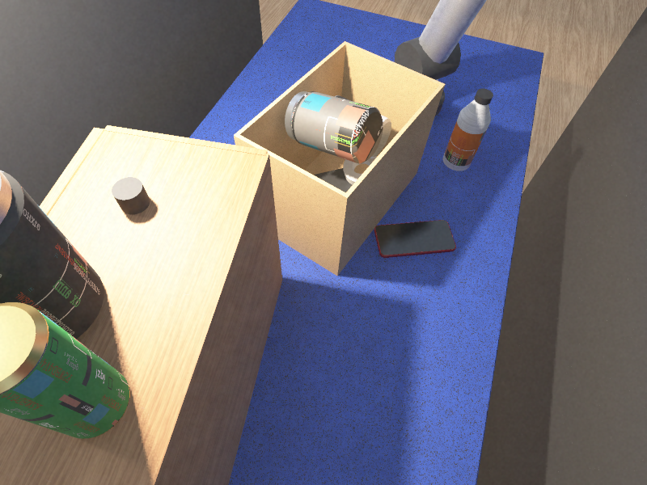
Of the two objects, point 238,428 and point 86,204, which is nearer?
point 86,204

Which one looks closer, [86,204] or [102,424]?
[102,424]

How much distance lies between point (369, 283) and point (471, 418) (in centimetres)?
26.2

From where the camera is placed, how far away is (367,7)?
7.763 ft

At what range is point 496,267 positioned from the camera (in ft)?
2.534

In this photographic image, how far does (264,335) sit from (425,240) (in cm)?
34.4

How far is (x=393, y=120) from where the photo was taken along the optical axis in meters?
0.816

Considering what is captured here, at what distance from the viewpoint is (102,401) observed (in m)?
0.291

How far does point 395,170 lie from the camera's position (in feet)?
2.353

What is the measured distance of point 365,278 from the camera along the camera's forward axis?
0.751 meters

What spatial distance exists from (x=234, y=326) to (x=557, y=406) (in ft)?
2.138

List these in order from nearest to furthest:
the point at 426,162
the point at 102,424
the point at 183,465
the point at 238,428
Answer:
the point at 102,424
the point at 183,465
the point at 238,428
the point at 426,162

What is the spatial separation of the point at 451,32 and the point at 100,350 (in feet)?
2.561

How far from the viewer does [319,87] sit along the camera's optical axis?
0.756 m

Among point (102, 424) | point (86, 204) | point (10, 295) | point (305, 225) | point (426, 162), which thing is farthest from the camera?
point (426, 162)

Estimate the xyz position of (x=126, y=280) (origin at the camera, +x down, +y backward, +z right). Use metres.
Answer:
(0.035, -0.392, -0.182)

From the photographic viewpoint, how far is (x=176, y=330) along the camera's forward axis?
1.207 ft

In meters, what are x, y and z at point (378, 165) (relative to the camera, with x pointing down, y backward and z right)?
(-0.112, -0.612, 0.079)

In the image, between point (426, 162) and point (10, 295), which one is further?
point (426, 162)

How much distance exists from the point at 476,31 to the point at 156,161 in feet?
7.592

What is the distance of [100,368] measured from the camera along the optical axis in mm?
289

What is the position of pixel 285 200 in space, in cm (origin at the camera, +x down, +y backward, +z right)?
(-6.7, -66.8, -5.9)

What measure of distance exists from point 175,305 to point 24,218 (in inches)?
5.66
